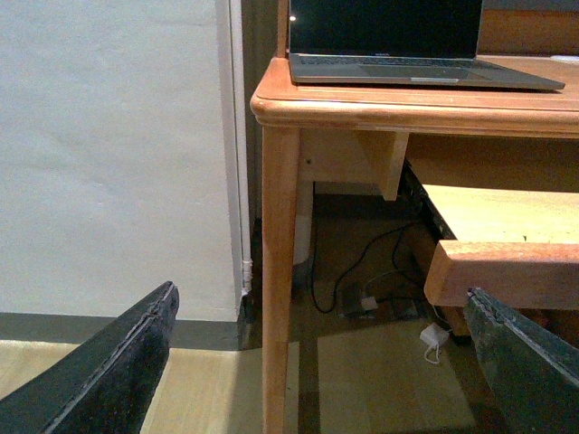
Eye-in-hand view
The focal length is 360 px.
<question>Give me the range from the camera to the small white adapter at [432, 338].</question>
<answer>Somewhere near 1.027 m.</answer>
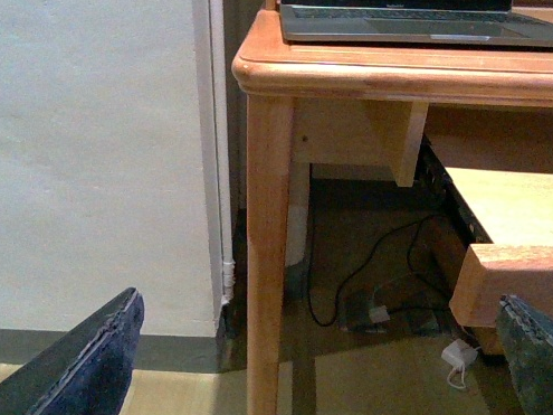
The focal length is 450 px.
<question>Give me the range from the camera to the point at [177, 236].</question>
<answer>Somewhere near 0.792 m.</answer>
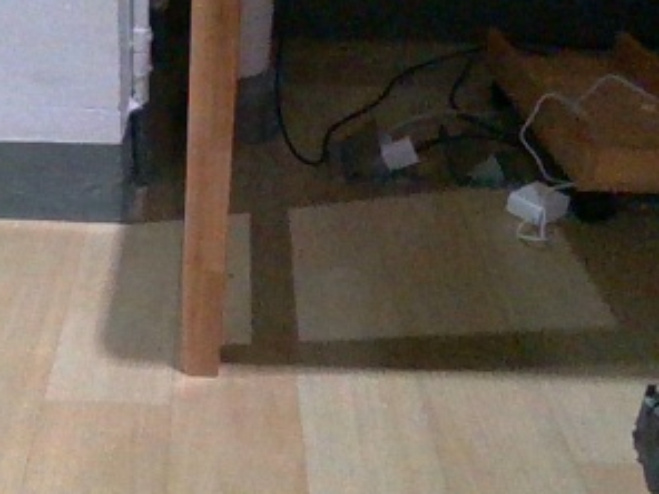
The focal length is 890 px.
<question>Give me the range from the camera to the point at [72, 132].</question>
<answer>Somewhere near 0.974 m.</answer>
